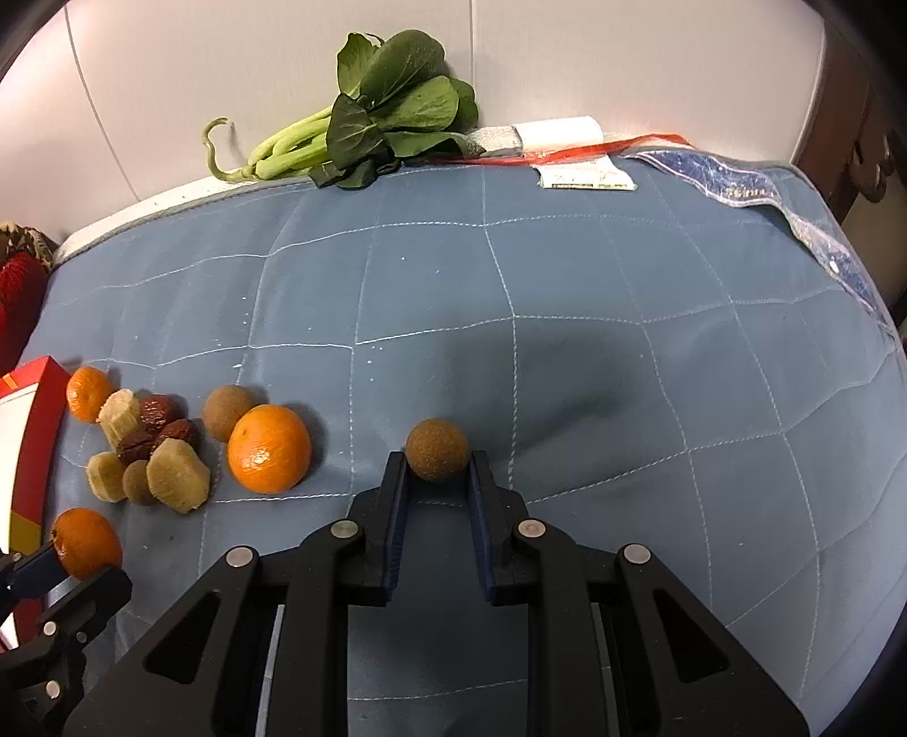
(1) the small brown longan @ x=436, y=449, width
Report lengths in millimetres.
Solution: It's about 20 millimetres across.
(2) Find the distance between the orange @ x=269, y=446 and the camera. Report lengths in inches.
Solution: That's 4.3 inches.
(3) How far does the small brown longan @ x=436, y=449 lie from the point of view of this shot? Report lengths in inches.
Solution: It's roughly 4.3 inches from the lens.
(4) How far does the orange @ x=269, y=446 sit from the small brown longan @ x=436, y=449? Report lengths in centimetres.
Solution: The distance is about 5.8 centimetres.
